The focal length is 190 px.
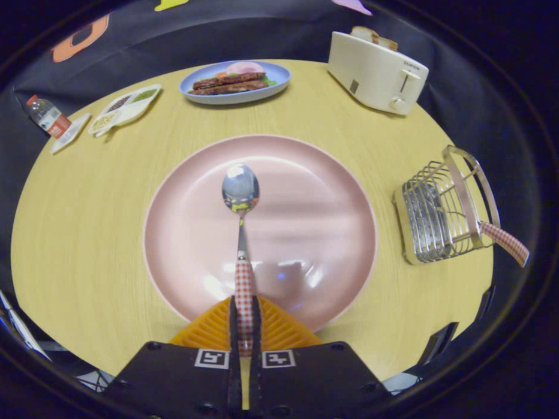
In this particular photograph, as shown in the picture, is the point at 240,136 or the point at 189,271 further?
the point at 240,136

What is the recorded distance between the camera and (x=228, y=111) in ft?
0.815

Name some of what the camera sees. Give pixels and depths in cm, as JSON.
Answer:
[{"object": "spoon", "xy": [241, 235], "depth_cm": 15.8}]

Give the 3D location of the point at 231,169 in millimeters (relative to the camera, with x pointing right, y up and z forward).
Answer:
(-47, 47, 186)

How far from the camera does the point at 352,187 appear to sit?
17.2 cm

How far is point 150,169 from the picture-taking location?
0.193 m

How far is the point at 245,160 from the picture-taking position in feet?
0.627

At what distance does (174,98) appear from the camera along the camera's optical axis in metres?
0.271

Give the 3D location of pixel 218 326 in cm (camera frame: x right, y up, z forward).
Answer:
(-3.3, -7.8, 8.8)

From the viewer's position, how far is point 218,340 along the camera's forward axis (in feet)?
0.243

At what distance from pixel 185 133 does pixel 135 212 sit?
0.461 feet

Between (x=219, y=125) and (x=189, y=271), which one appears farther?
(x=219, y=125)

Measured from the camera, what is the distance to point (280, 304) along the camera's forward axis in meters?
0.139

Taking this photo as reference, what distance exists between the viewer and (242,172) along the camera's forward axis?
184 millimetres

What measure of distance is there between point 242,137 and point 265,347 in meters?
0.196

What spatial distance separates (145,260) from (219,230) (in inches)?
2.81

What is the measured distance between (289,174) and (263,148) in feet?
0.135

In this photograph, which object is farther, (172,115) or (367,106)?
(367,106)
